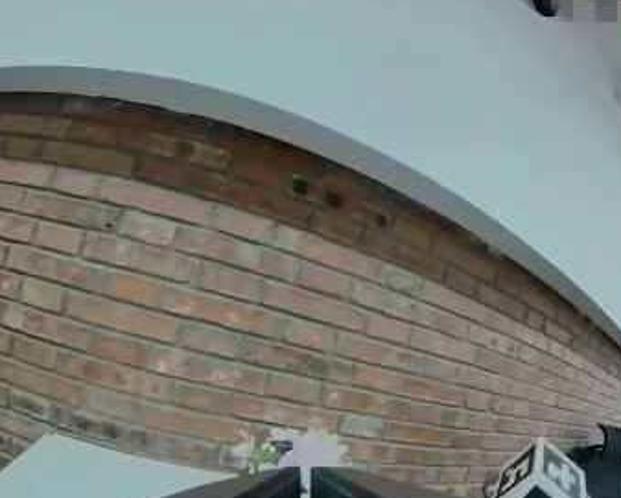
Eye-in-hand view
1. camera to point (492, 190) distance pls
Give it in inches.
22.1 in or so.
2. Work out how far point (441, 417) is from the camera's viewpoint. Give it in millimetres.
589 mm or so.
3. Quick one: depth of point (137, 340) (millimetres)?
It's roughly 442 mm from the lens.
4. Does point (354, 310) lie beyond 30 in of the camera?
No
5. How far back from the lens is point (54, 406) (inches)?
Close to 14.2 in.
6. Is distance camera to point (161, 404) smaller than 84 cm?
Yes
